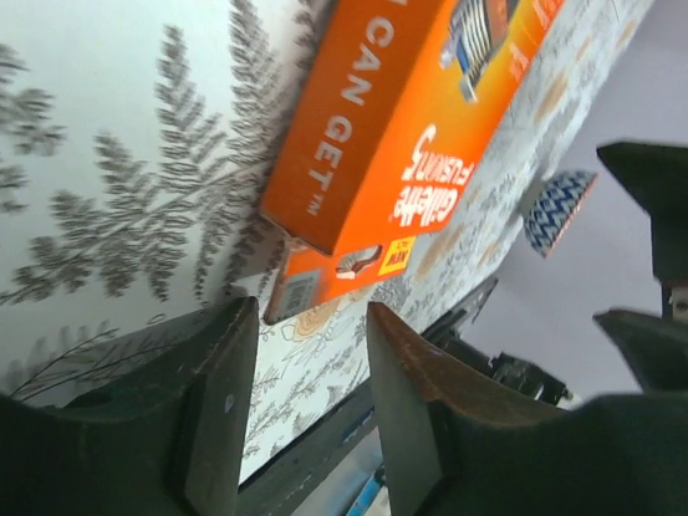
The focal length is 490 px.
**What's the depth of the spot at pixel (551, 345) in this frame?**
The distance from the camera to the spot at pixel (551, 345) is 0.844m.

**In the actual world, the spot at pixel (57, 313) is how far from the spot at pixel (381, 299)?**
The estimated distance from the spot at pixel (381, 299) to the spot at pixel (57, 313) is 0.208m.

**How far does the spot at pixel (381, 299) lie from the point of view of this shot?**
The z-distance from the camera to the spot at pixel (381, 299) is 0.283m.

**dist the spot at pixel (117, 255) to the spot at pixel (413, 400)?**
distance from the spot at pixel (117, 255) to the spot at pixel (413, 400) is roughly 0.063m

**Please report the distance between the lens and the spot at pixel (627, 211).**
Relative to the camera, the spot at pixel (627, 211) sits at a depth of 0.746m.

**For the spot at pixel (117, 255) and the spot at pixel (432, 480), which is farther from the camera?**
When the spot at pixel (117, 255) and the spot at pixel (432, 480) are compared by camera distance, the farther is the spot at pixel (117, 255).

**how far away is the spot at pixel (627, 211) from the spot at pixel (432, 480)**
The spot at pixel (432, 480) and the spot at pixel (627, 211) are 0.801m apart.

